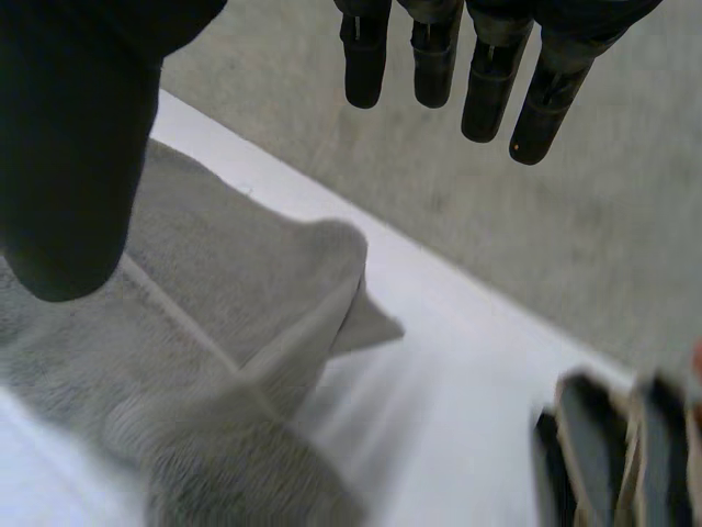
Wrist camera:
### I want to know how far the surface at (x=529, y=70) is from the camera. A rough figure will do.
The surface at (x=529, y=70) has a depth from the camera of 55 cm.

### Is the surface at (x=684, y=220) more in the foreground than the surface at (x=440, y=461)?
nope

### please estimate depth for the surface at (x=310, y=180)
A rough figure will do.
The distance from the camera to the surface at (x=310, y=180) is 71 cm.

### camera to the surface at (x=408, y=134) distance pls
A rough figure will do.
The surface at (x=408, y=134) is at a depth of 64 cm.

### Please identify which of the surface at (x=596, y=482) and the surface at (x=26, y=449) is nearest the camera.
Of the surface at (x=26, y=449) and the surface at (x=596, y=482), the one nearer the lens is the surface at (x=26, y=449).

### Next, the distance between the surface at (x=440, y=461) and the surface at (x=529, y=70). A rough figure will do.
The vector from the surface at (x=440, y=461) to the surface at (x=529, y=70) has a length of 48 cm.

